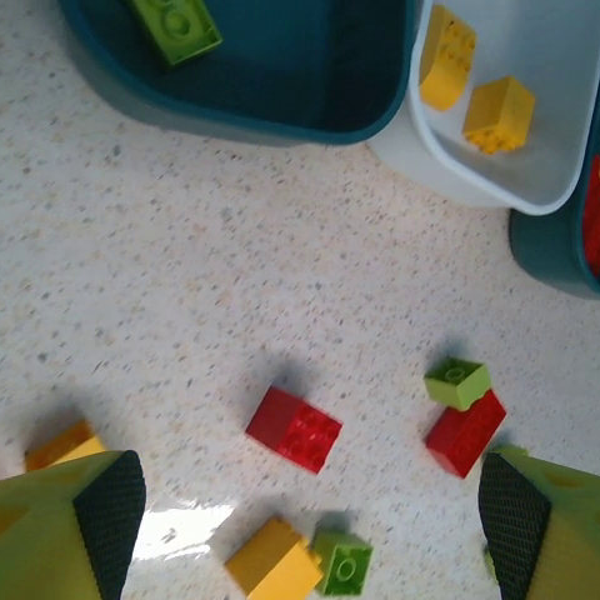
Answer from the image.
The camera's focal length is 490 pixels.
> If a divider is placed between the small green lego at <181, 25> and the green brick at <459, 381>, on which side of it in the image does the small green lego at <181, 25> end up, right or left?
Left.
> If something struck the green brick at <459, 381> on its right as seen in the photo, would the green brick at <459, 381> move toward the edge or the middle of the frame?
The middle.
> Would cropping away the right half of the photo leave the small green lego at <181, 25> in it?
Yes.
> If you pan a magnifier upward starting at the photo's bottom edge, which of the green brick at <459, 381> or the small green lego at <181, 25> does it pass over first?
The green brick.
